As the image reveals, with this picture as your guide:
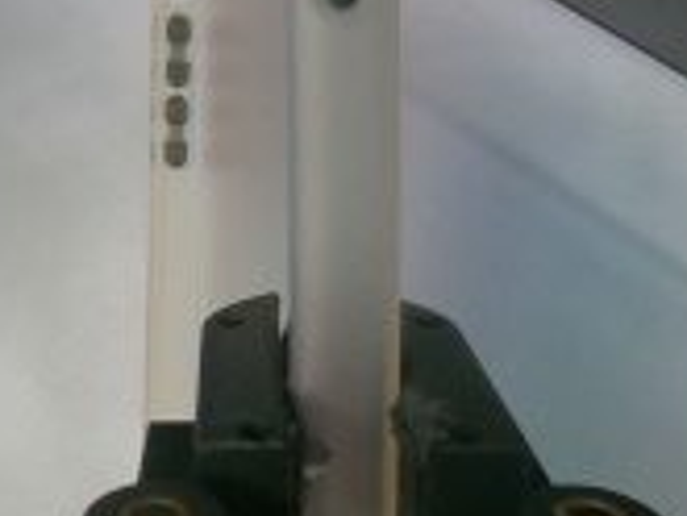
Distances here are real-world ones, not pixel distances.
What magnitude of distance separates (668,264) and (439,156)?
0.195 ft

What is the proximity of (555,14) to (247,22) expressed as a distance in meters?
0.13

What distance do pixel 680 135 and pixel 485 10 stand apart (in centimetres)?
5.9

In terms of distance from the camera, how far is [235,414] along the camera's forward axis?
0.258 feet

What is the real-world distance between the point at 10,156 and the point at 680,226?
0.17m

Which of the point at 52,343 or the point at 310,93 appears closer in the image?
the point at 310,93

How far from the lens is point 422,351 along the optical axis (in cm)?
9.4

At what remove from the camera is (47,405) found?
22.4 centimetres

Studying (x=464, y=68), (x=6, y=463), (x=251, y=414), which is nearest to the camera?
(x=251, y=414)

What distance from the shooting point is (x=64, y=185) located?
0.24m

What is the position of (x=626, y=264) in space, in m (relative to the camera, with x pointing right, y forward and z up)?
(0.065, 0.220, -0.002)

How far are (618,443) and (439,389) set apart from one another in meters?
0.14

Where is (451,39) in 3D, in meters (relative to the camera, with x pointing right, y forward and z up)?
(0.027, 0.245, 0.056)

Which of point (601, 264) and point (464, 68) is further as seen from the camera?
point (464, 68)

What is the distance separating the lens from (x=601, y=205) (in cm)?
22.5

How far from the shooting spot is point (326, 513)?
0.08m

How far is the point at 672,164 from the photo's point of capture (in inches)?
8.93

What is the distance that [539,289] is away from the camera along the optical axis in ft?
0.72

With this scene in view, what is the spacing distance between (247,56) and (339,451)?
0.07 metres

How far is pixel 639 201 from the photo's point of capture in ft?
0.74

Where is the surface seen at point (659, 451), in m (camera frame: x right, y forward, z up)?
(0.068, 0.205, -0.043)

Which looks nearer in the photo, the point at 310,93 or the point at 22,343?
the point at 310,93

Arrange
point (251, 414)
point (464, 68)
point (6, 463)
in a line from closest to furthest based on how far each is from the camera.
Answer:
point (251, 414), point (6, 463), point (464, 68)
